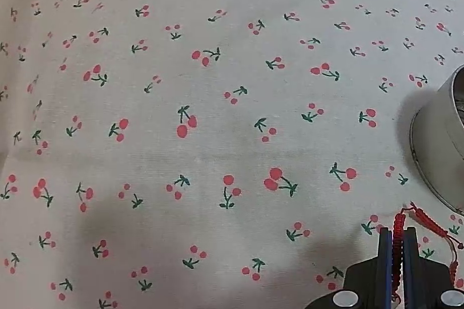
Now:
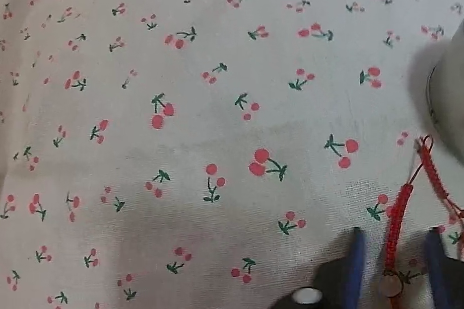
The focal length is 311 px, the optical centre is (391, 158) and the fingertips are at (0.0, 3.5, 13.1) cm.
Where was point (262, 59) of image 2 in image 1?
[278, 88]
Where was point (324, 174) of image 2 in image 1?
[328, 194]
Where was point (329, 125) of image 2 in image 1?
[334, 154]
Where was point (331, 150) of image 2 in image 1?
[334, 175]
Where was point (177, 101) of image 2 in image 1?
[200, 115]
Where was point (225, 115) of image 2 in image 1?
[245, 135]
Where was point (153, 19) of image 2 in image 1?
[177, 30]
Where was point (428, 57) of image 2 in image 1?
[413, 103]
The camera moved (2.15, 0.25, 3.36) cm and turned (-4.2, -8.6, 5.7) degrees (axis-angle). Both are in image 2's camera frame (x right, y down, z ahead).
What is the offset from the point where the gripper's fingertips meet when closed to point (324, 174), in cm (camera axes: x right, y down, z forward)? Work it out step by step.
In image 1: (328, 194)
Lens distortion: small
Corrected for the turn = (328, 194) rotated by (4.2, 8.6, -5.7) degrees = (378, 174)
Shift in x = 378 - 324 = 54 px
Pixels from centre = 378 - 391 = -13 px
Depth = (focal length * move right - pixels from centre * move ahead) / shift = (311 * 2.15 - (-13) * 3.36) / 54 = (668.65 - (-43.68)) / 54 = 712.33 / 54 = 13.2 cm
Right of the camera = (x - centre x) * depth / focal length = (324 - 391) * 13.2 / 311 = -2.8 cm
Down from the camera = (y - centre y) * depth / focal length = (174 - 158) * 13.2 / 311 = 0.7 cm
Offset = (right, down, depth) - fingertips = (-2.8, 0.7, 13.2) - (0.0, 3.5, 13.1) = (-2.8, -2.8, 0.1) cm
If I closed now, would that point be between the fingertips? no
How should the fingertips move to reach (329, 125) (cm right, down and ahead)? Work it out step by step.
In image 1: (334, 154)
Lens distortion: small
Corrected for the turn = (334, 154) rotated by (4.2, 8.6, -5.7) degrees = (380, 135)
Shift in x = 380 - 329 = 51 px
Pixels from centre = 380 - 391 = -11 px
Depth = (focal length * move right - pixels from centre * move ahead) / shift = (311 * 2.15 - (-11) * 3.36) / 51 = (668.65 - (-36.96)) / 51 = 705.61 / 51 = 13.8 cm
Right of the camera = (x - centre x) * depth / focal length = (329 - 391) * 13.8 / 311 = -2.8 cm
Down from the camera = (y - centre y) * depth / focal length = (125 - 158) * 13.8 / 311 = -1.5 cm
Offset = (right, down, depth) - fingertips = (-2.8, -1.5, 13.8) - (0.0, 3.5, 13.1) = (-2.8, -5.0, 0.7) cm
If I closed now, would that point be between the fingertips? no
